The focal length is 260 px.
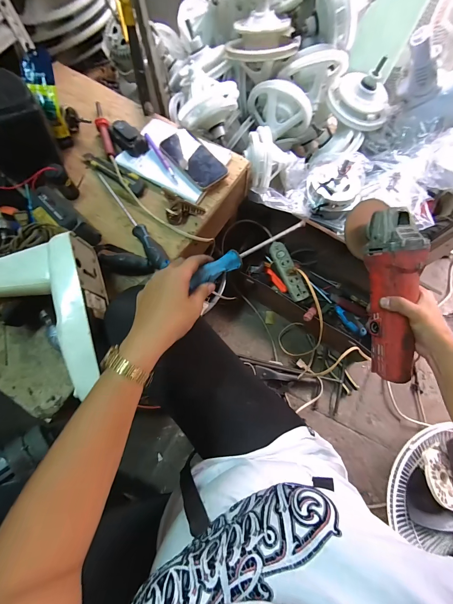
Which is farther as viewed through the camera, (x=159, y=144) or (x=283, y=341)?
(x=283, y=341)

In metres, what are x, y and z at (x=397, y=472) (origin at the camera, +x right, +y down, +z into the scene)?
(0.418, 0.416, 0.641)

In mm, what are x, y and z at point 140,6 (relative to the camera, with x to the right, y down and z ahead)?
(-160, -548, 486)

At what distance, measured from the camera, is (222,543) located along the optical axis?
0.221 m

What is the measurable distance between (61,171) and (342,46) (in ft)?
2.242

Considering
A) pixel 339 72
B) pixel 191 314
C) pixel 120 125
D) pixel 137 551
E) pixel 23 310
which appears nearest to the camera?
pixel 191 314

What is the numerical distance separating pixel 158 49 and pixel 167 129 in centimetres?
24.6

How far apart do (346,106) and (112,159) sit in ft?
1.973

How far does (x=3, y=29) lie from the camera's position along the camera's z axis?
0.611 meters

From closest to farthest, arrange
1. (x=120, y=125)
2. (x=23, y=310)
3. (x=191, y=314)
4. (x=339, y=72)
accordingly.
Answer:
1. (x=191, y=314)
2. (x=23, y=310)
3. (x=120, y=125)
4. (x=339, y=72)

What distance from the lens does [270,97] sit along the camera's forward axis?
62.2 centimetres

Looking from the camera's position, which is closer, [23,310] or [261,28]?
[23,310]

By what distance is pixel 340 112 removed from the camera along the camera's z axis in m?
0.643

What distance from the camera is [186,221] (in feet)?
1.786

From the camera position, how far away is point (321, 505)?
0.226 meters

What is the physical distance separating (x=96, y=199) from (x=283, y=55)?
21.12 inches

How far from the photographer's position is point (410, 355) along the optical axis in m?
0.398

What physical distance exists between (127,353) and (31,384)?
0.999 ft

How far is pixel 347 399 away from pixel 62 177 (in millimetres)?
880

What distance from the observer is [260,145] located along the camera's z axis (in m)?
0.590

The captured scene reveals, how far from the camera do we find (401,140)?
0.661 m

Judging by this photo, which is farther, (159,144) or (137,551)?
(159,144)

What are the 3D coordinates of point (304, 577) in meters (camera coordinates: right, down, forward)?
(0.055, 0.194, 0.185)
